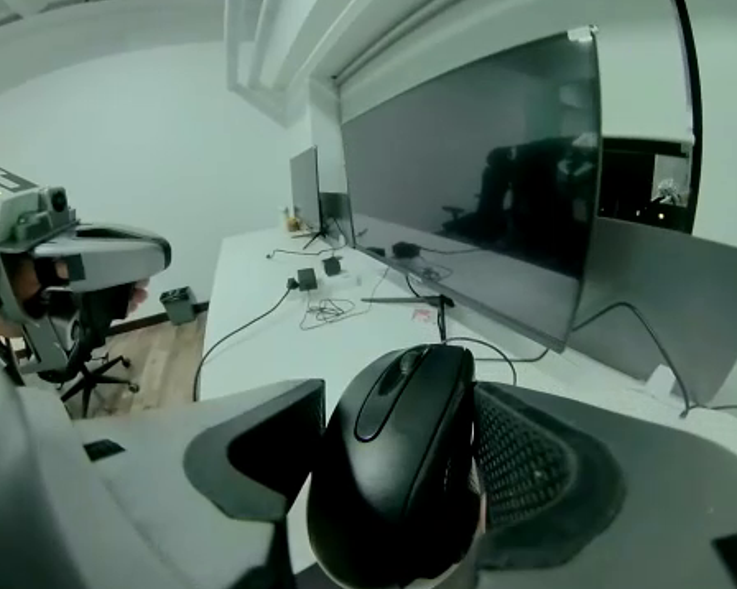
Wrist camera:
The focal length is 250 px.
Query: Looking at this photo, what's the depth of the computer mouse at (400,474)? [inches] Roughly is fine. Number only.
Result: 3
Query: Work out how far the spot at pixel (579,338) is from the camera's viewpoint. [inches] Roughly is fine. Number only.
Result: 14
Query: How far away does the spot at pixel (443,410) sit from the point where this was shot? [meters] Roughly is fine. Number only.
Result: 0.08
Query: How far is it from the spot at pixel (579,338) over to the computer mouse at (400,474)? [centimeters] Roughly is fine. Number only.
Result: 47
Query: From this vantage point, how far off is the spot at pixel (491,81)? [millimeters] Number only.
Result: 213
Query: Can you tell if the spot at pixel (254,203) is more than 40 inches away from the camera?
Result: Yes
